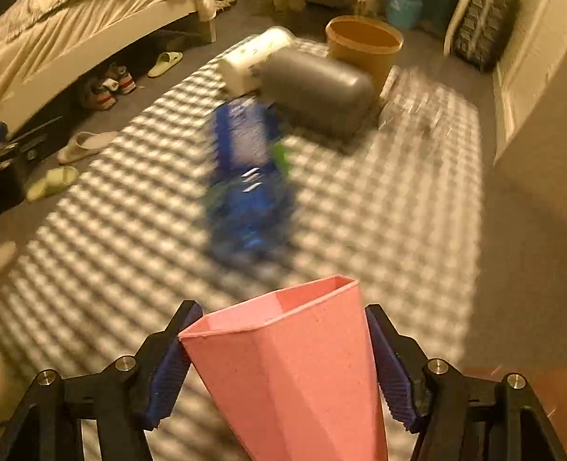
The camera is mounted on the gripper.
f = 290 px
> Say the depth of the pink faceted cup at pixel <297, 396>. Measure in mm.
74 mm
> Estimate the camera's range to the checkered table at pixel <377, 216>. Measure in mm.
249 mm
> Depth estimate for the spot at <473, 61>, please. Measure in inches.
60.7 in
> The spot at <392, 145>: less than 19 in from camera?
yep
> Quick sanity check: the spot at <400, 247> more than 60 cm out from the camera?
nope
